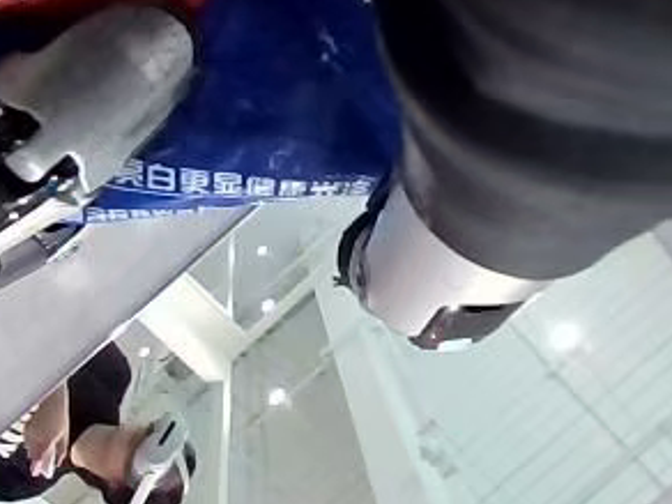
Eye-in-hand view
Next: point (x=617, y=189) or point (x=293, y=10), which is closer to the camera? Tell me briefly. Point (x=617, y=189), I think.
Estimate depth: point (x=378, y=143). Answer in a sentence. Point (x=378, y=143) sits about 0.117 metres away.
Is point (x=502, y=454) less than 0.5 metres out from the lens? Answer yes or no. No.
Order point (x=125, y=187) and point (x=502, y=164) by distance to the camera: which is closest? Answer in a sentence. It looks like point (x=502, y=164) is nearer.
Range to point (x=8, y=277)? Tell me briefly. 0.126 metres, roughly.
